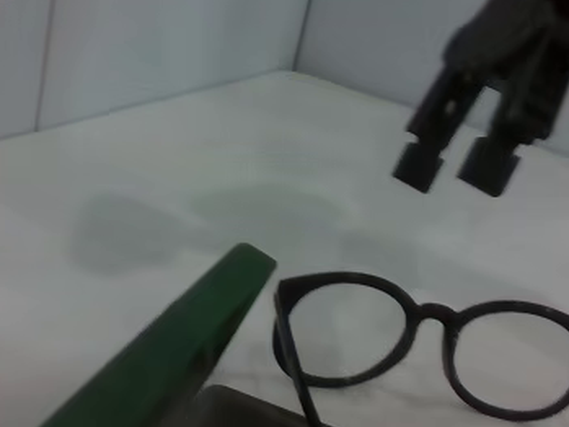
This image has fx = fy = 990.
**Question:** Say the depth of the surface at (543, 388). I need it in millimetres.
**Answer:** The surface at (543, 388) sits about 485 millimetres away.

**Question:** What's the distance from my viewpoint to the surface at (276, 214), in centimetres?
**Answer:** Close to 61.7 centimetres.

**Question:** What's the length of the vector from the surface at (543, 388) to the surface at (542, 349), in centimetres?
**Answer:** Around 4.3 centimetres.

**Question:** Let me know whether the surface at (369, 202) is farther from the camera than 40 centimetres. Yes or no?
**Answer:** yes

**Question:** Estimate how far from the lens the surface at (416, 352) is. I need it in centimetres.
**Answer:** I'd say 48.9 centimetres.

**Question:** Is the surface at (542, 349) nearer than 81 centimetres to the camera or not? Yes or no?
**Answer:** yes

